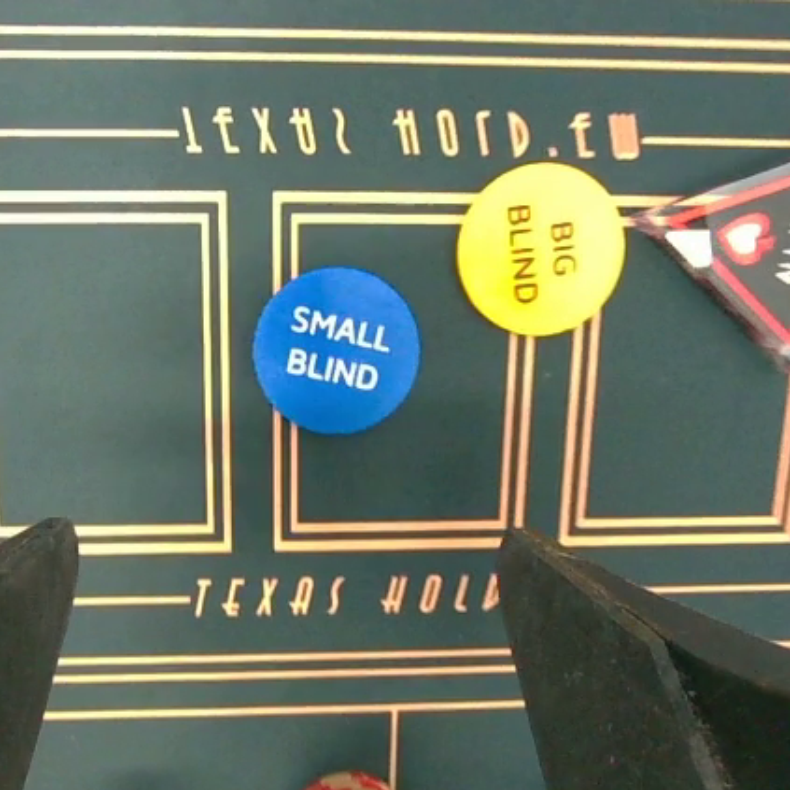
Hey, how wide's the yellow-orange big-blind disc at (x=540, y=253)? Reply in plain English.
Close to 4.9 centimetres.

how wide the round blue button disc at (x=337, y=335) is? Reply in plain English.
Best guess: 4.8 centimetres.

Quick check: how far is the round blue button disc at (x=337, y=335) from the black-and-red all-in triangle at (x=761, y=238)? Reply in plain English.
Somewhere around 12.7 centimetres.

